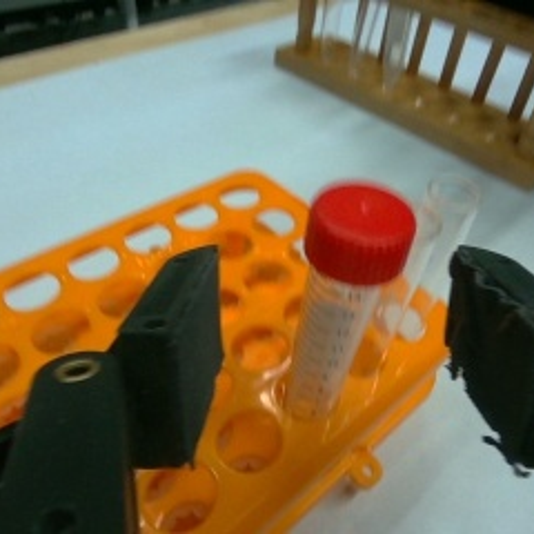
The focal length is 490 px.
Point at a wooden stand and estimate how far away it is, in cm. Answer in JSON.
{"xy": [508, 141], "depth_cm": 33.3}
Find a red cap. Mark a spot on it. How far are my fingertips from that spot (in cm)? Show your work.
Where the fingertips would meet: pixel (332, 300), depth ≈ 11.4 cm
Red cap: pixel (361, 221), depth ≈ 8.9 cm
Ahead = object depth - fingertip depth = 8.9 - 11.4 = -2.5 cm
Right of the fingertips ≈ 0.3 cm
Down from the fingertips ≈ -1.6 cm
Distance = √(ahead² + right² + down²) = √((-2.5)² + 0.3² + (-1.6)²) = 3.0 cm
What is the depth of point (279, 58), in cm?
41.6
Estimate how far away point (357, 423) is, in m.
0.141
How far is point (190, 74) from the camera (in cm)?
39.9
